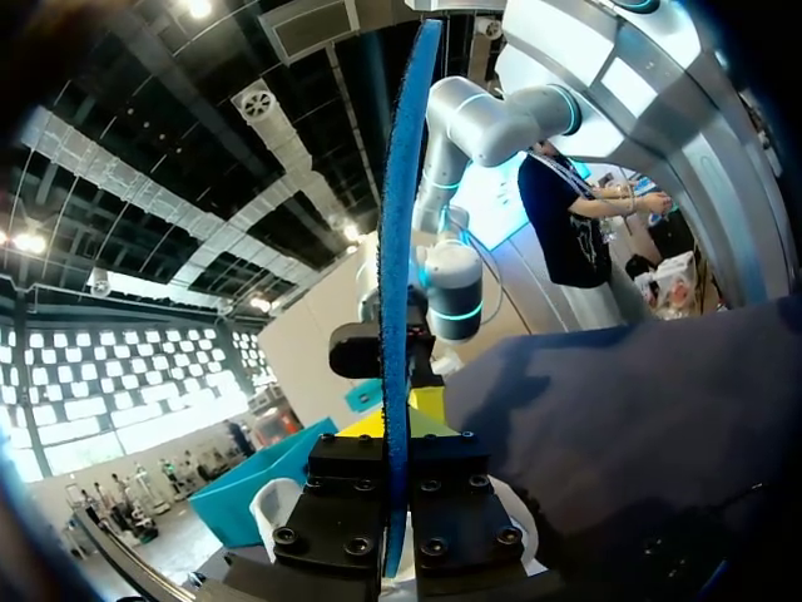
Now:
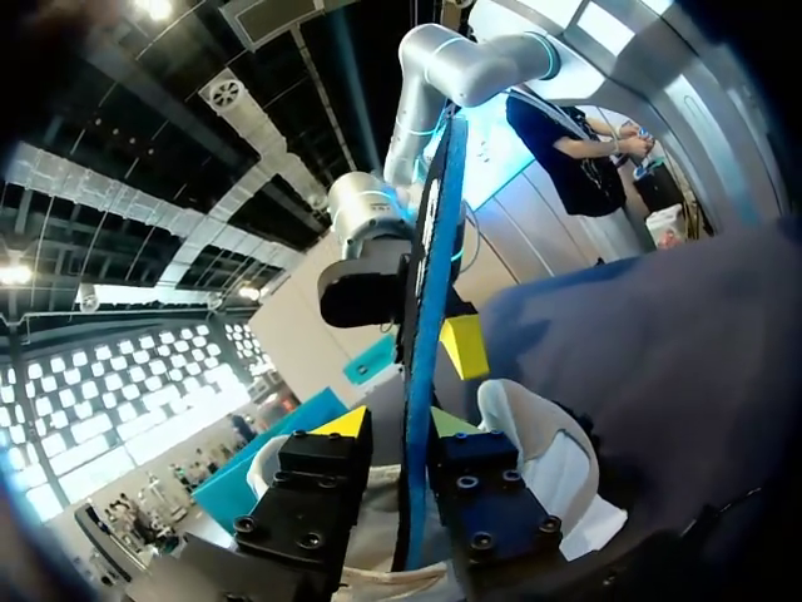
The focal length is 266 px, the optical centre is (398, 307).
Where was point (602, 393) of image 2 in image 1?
[577, 460]
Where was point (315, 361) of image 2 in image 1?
[318, 382]
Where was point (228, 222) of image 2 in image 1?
[247, 232]
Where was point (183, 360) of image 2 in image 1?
[187, 360]
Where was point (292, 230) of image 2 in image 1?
[310, 247]
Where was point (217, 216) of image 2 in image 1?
[237, 224]
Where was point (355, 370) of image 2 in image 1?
[357, 398]
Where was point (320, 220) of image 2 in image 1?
[337, 241]
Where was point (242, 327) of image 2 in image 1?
[249, 337]
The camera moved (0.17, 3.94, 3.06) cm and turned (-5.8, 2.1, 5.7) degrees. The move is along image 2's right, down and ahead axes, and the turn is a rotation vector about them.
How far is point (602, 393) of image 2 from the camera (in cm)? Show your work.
Same point in image 1: (577, 460)
Lens distortion: too large to triangulate
Depth by eye ≈ 18.5 cm
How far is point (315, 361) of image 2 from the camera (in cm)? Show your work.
Same point in image 1: (318, 382)
Lens distortion: small
Corrected for the turn = (318, 382) rotated by (5.8, -2.1, -5.7) degrees = (316, 362)
Shift in x = 316 − 315 = 1 px, too small to triangulate
Depth by eye ≈ 239.4 cm
